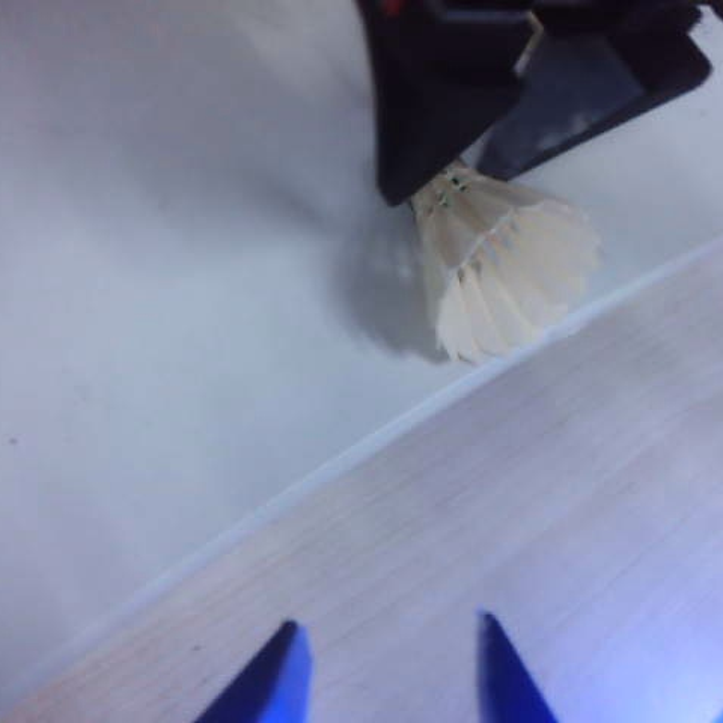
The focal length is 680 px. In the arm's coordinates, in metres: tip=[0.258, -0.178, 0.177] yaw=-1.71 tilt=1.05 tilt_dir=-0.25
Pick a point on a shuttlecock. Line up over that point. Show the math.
Shuttlecock: pixel (509, 255)
Where the gripper would land: (328, 715)
Error right in the picture ≈ 0.048 m
Error up in the picture ≈ 0.157 m
Picture right, in the arm's axes = (cos(yaw), sin(yaw)) = (cos(-1.71), sin(-1.71)) = (-0.139, -0.990)
Picture up, in the arm's axes = (-sin(yaw), cos(yaw)) = (0.990, -0.139)
Move = error right · picture right + error up · picture up = 0.048 · (-0.139, -0.990) + 0.157 · (0.990, -0.139) = (0.149, -0.069) m
New position = tip + move = (0.258, -0.178) + (0.149, -0.069) = (0.407, -0.247) m
Length of the move = √(0.149² + (-0.069)²) = 0.164 m
Lined up already (within 0.02 m)? 0.164 ≥ 0.02, so no
